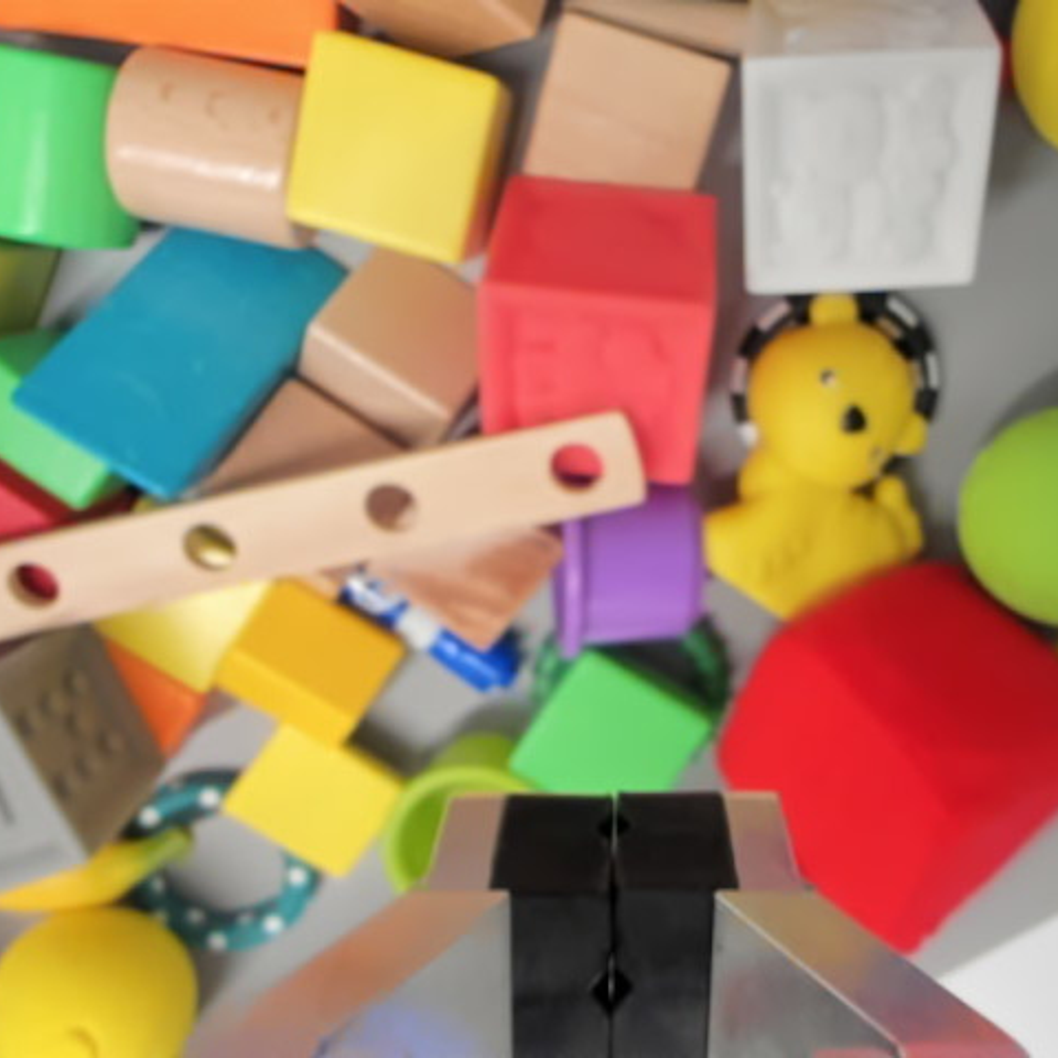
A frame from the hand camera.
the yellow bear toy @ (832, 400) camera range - 29.5 cm
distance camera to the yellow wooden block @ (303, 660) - 32.1 cm
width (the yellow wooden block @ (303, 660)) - 4.1 cm
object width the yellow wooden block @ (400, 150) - 4.7 cm
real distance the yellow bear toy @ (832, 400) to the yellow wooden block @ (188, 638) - 20.0 cm
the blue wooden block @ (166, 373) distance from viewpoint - 28.7 cm
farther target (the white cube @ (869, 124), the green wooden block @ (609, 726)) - the green wooden block
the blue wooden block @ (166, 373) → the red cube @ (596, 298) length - 11.8 cm
